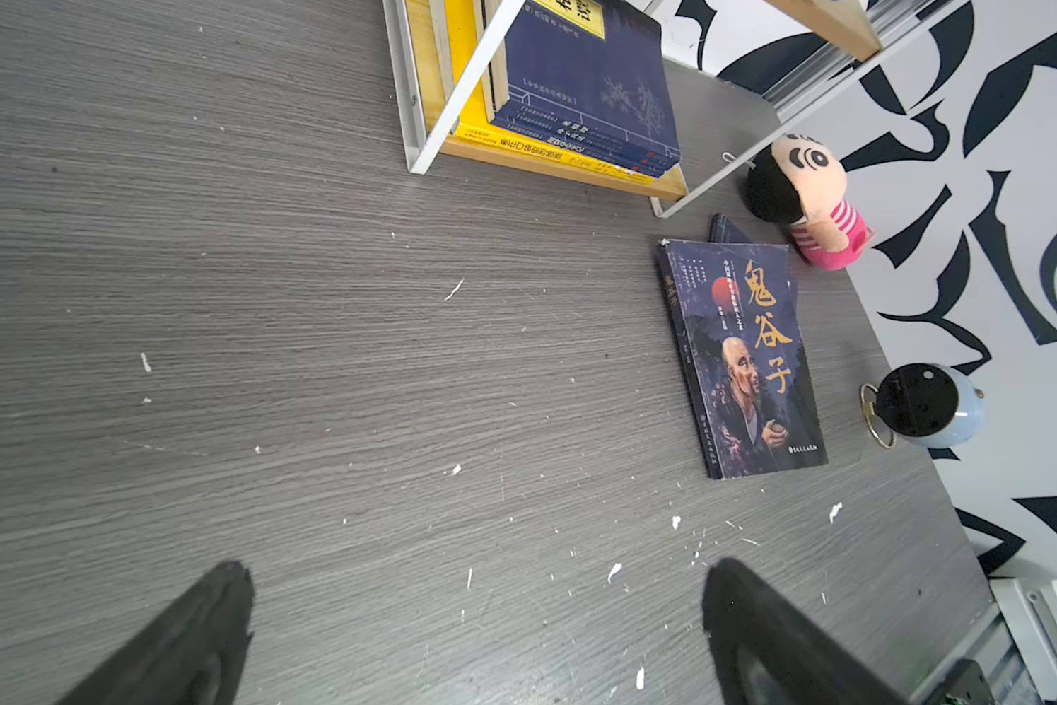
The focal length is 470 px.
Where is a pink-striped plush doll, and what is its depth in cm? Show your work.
Pixel: (799, 180)
Endpoints: (758, 154), (866, 246)
Apparent size = sqrt((866 - 758)^2 + (246 - 154)^2) = 142 px
True size ≈ 17.9 cm
Depth = focal length * true size / apparent size = 470 * 17.9 / 142 = 59.2 cm
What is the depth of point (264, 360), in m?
0.264
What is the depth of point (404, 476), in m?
0.279
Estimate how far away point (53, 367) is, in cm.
21.7
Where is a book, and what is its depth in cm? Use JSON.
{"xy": [728, 295], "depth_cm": 47.0}
